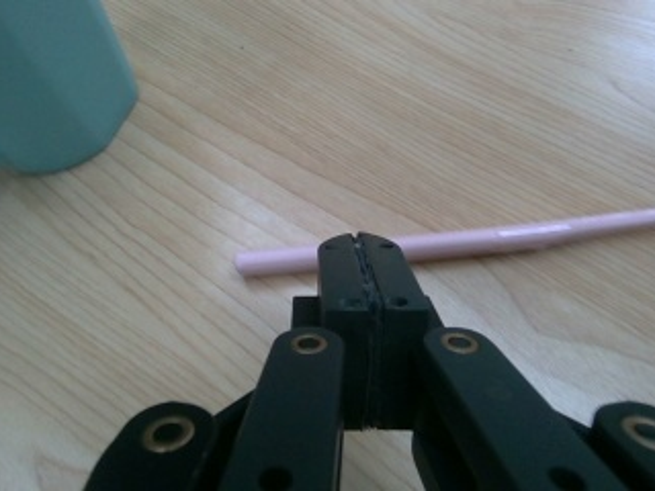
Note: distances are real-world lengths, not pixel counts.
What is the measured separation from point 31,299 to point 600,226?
203 millimetres

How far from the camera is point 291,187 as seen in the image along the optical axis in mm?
171

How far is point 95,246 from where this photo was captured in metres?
0.17

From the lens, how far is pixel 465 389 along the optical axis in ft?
0.20

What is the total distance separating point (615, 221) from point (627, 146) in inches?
1.39

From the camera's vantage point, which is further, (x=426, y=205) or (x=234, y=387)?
(x=426, y=205)

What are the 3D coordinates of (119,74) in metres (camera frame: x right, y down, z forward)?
(-0.086, -0.071, 0.181)

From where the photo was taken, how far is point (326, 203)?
6.56 inches

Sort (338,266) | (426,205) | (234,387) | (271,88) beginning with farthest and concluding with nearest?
(271,88)
(426,205)
(234,387)
(338,266)

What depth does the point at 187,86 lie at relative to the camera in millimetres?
199

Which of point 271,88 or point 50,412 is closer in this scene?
point 50,412

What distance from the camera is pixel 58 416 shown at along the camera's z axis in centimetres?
14.1

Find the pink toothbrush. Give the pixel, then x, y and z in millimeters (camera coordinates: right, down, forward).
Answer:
[488,242], at (54, -1, 151)

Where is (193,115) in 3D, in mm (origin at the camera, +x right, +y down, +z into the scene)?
(-58, -57, 192)

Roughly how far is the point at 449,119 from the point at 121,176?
0.443ft

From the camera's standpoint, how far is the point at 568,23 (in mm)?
196

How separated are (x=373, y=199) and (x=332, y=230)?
0.064 ft

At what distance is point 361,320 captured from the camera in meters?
0.08
